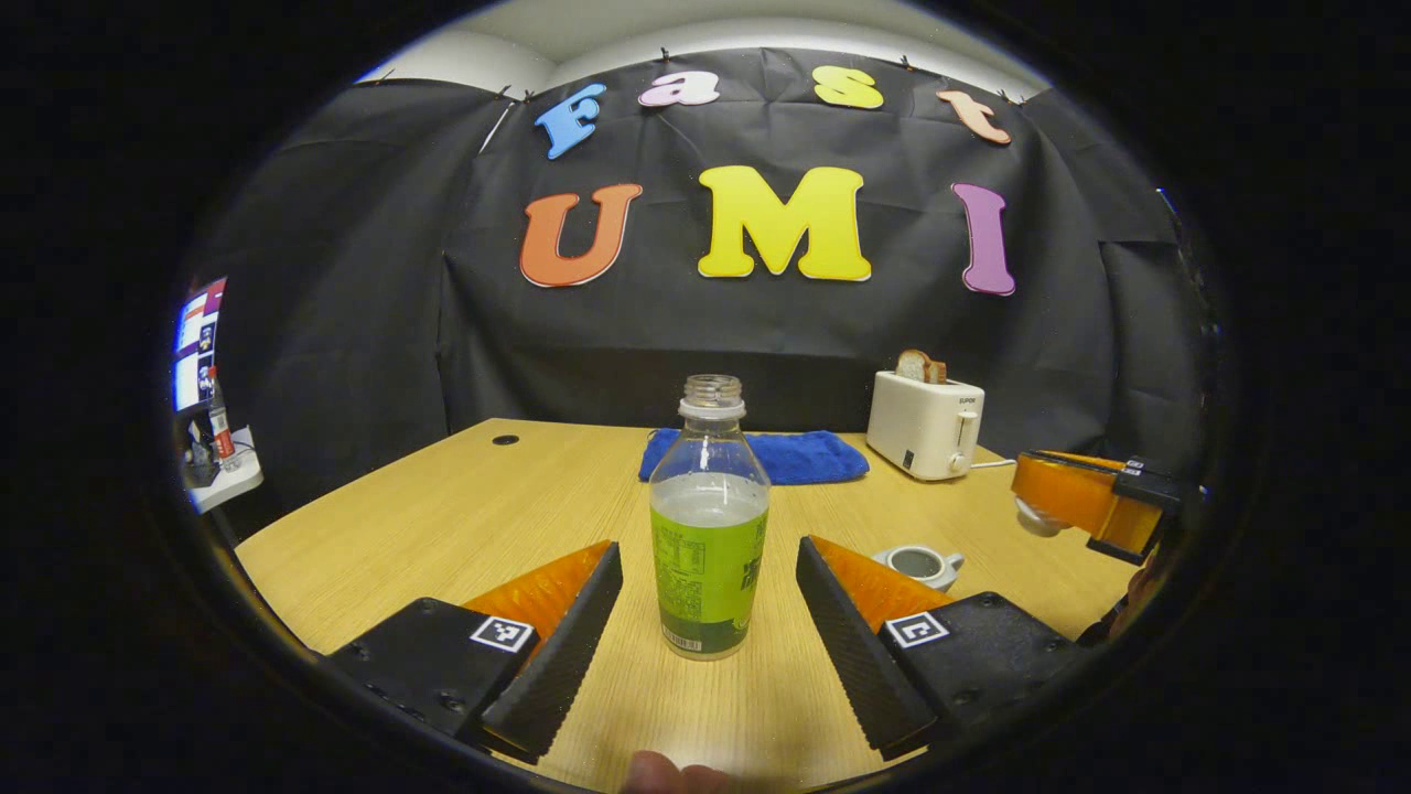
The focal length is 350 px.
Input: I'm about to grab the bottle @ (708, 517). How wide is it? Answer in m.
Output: 0.051 m
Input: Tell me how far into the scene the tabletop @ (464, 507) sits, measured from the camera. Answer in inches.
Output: 12.9 in
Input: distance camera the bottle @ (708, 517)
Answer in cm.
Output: 13.8 cm
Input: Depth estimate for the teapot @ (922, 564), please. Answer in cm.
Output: 19.0 cm
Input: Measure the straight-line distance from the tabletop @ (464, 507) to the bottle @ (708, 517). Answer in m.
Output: 0.351 m
